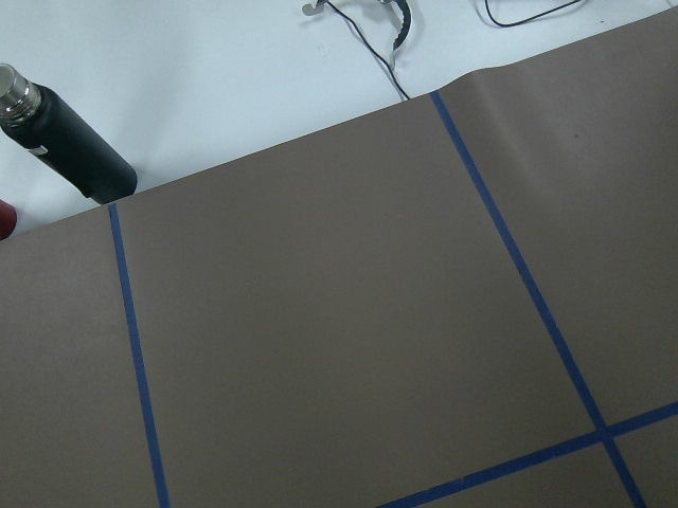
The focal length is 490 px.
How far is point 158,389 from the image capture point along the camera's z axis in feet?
1.618

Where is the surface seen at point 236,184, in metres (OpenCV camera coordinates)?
(-0.117, -0.082, 0.560)

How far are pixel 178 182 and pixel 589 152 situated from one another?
0.455 metres

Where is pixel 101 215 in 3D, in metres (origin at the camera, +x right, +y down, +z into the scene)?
(-0.274, -0.048, 0.567)

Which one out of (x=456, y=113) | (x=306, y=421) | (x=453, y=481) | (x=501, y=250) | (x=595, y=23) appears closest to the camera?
(x=453, y=481)

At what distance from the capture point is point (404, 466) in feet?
1.458

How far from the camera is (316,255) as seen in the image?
522mm

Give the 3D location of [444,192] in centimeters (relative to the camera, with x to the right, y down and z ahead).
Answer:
(11.2, -7.0, 52.9)

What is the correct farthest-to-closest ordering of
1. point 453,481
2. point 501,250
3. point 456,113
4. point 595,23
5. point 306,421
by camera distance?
point 595,23 → point 456,113 → point 501,250 → point 306,421 → point 453,481

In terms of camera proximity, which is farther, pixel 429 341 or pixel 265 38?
pixel 265 38

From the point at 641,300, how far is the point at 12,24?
39.30 inches

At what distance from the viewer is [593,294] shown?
475mm

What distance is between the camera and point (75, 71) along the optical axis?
2.500ft

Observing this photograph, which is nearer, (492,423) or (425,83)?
(492,423)

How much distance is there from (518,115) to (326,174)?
0.732 ft

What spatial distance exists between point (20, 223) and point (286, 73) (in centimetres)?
42.4

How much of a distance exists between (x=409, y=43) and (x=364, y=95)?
0.380 ft

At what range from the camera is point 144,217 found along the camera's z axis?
55.9 cm

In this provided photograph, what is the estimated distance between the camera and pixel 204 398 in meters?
0.485

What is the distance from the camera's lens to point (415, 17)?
73.8 cm

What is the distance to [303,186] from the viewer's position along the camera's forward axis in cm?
55.0

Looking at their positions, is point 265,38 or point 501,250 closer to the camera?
point 501,250

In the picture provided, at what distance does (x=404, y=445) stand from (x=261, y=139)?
439mm
